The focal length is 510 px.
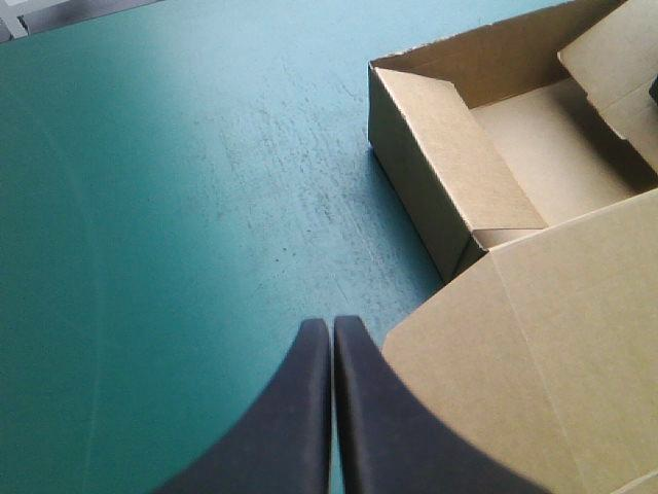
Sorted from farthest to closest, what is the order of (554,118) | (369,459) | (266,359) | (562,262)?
(554,118) > (266,359) > (562,262) > (369,459)

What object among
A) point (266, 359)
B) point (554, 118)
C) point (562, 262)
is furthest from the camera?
point (554, 118)

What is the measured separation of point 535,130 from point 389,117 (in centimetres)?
19.1

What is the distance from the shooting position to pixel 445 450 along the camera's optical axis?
6.7 centimetres

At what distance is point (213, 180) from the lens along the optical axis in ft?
1.752

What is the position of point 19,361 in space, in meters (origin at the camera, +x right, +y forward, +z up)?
(-0.265, 0.445, -0.122)

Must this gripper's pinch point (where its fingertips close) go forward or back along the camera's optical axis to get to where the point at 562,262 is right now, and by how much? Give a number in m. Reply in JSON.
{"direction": "forward", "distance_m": 0.163}

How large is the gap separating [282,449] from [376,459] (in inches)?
0.50

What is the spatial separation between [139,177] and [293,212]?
0.567 ft

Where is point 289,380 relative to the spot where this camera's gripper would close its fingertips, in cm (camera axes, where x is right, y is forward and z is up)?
(-0.8, -3.2, 0.4)

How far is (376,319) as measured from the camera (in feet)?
1.464

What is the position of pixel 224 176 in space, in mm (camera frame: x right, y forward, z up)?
(-106, 537, 47)

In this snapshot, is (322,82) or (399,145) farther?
(322,82)

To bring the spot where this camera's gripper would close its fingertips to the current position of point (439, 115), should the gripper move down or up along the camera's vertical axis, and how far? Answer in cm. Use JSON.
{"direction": "up", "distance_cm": 12.3}

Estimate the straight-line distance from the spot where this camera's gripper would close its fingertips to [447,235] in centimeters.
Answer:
30.9

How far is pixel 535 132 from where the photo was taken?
0.545 meters

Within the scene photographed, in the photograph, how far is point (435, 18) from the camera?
65.0 cm

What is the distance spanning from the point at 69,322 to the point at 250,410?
0.443 m

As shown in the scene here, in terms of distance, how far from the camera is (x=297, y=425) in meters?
0.074

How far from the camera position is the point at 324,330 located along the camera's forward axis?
0.109m

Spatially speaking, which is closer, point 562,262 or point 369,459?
point 369,459

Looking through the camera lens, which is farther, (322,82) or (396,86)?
(322,82)

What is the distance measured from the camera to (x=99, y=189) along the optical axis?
1.756 feet

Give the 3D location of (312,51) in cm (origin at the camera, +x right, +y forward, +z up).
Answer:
(-1.7, 62.9, 20.9)

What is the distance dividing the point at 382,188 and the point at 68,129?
0.363 metres

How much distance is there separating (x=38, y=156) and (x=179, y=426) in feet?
1.125

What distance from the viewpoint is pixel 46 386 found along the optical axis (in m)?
0.432
